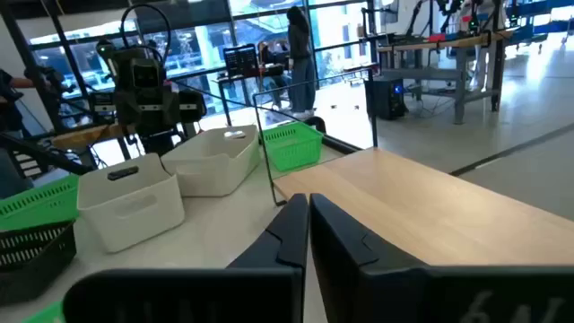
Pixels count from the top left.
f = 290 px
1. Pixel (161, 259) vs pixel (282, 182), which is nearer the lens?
Pixel (161, 259) sits closer.
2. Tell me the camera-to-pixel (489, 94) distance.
It's about 101.8 inches away.
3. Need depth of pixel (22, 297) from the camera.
Approximately 14.0 inches.
